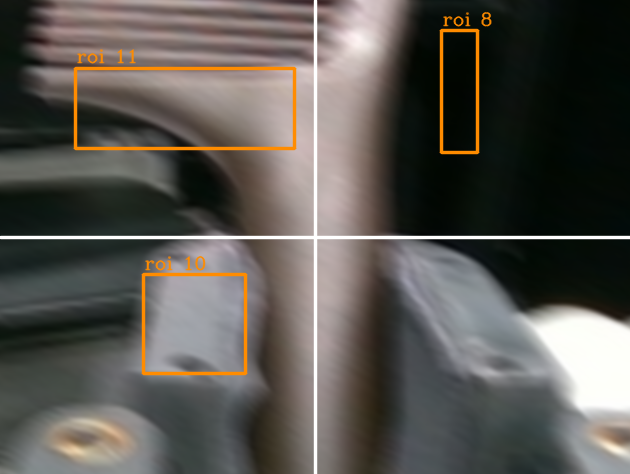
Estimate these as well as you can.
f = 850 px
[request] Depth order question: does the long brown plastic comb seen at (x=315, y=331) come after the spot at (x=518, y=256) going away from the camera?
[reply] No
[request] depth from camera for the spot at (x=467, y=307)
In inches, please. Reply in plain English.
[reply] From the viewpoint of this photo, the spot at (x=467, y=307) is 3.7 inches away.
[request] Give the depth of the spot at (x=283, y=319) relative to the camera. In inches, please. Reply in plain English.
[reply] The spot at (x=283, y=319) has a depth from the camera of 4.0 inches.
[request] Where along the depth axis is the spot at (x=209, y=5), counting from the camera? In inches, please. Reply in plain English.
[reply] The camera is separated from the spot at (x=209, y=5) by 4.7 inches.
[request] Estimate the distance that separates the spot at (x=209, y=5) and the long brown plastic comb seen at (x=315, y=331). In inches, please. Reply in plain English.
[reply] The actual distance between the spot at (x=209, y=5) and the long brown plastic comb seen at (x=315, y=331) is close to 1.9 inches.
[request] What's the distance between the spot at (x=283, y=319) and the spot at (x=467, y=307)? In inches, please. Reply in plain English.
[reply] The distance of the spot at (x=283, y=319) from the spot at (x=467, y=307) is about 0.9 inches.
